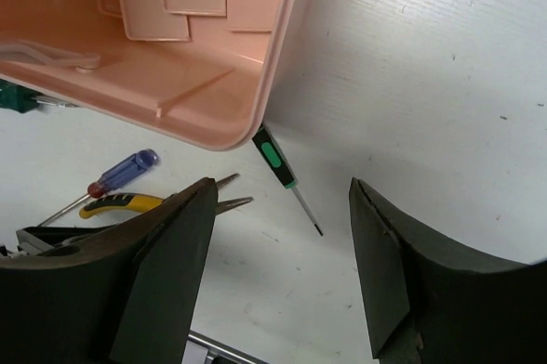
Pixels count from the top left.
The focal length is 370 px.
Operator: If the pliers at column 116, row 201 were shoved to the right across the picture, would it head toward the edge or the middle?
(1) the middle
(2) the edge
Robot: 1
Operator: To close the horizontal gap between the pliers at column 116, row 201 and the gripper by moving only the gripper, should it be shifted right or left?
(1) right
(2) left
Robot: 2
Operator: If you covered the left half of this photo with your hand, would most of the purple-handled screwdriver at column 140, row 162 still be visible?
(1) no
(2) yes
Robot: 1
